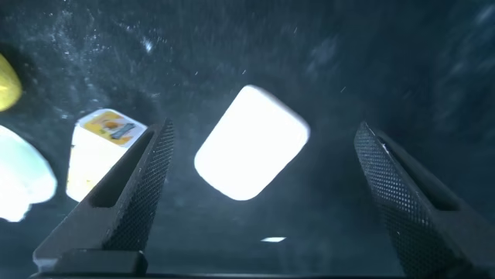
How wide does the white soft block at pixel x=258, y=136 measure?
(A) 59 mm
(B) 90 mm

A

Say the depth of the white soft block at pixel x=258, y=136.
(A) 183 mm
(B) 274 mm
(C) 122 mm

A

